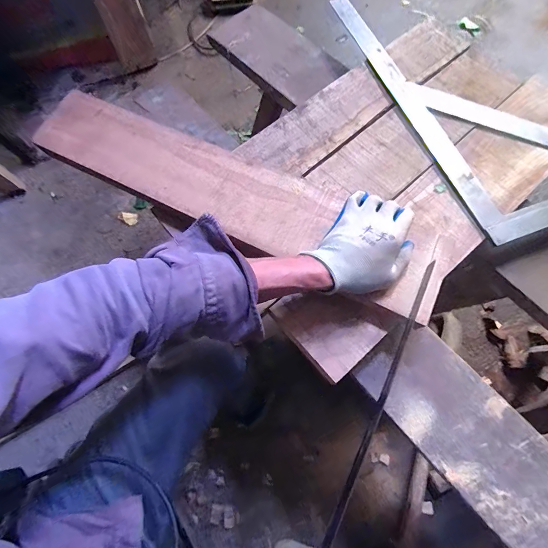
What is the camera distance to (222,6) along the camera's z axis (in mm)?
1322

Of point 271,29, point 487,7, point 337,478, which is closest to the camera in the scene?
point 271,29

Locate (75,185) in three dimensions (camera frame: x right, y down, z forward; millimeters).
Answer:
(-670, -298, 1070)

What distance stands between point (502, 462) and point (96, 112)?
2.617 ft

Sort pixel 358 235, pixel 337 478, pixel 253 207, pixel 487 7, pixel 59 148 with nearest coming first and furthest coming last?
pixel 358 235, pixel 253 207, pixel 59 148, pixel 337 478, pixel 487 7

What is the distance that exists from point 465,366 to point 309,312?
0.777 feet

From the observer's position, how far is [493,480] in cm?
40.0

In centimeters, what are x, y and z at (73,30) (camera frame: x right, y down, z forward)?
(-66.4, -80.6, 105.1)

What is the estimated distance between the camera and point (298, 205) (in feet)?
1.53

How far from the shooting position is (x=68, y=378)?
0.25 meters

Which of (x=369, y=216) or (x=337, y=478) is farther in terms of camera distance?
(x=337, y=478)

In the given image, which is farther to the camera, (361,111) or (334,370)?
(361,111)

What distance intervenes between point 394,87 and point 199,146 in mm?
377

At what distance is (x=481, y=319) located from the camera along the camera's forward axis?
959mm

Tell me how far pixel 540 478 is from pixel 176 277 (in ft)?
1.68

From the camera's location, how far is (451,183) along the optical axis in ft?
1.69

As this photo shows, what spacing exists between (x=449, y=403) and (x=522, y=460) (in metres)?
0.10

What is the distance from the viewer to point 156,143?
0.51m

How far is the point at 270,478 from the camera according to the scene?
80.7cm

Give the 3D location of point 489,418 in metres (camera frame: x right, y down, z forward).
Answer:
(0.290, 0.194, 0.427)

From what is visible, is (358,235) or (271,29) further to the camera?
(271,29)

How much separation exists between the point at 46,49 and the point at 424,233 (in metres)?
1.36

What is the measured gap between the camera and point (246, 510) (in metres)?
0.78
